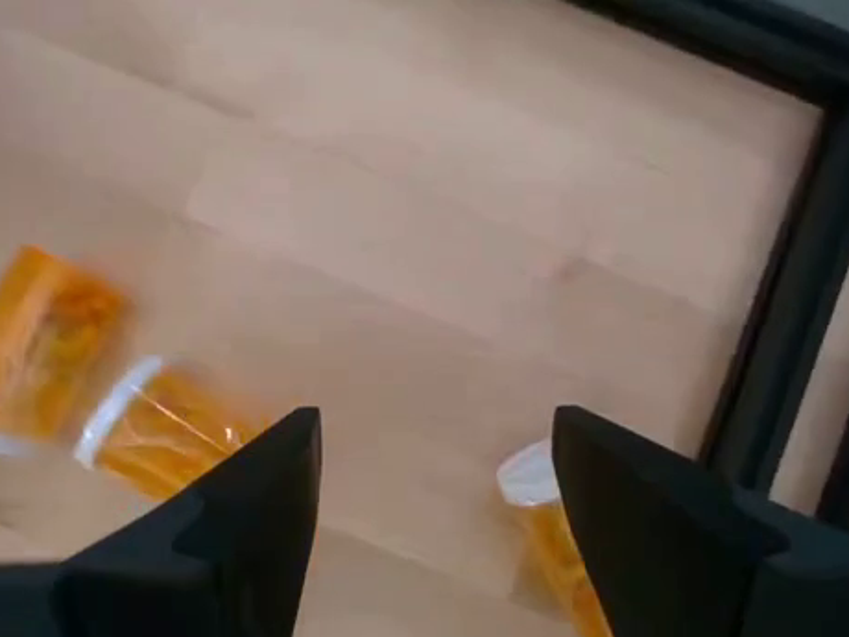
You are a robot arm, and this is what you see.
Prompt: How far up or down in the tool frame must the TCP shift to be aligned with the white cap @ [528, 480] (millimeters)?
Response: Go 86 mm down.

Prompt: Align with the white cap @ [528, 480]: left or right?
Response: Right!

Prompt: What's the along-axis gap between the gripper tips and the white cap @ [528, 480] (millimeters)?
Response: The white cap @ [528, 480]: 110 mm.

